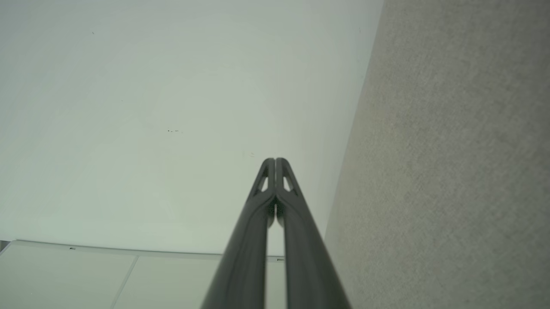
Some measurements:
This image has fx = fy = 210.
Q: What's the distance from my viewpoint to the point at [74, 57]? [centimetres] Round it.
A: 48
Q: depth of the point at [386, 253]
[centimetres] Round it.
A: 25
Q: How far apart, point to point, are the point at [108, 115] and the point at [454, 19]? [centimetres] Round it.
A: 69
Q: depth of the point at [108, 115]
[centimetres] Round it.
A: 54
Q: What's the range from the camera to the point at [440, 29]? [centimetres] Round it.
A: 17
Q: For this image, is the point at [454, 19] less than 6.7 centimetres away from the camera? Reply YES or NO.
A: NO
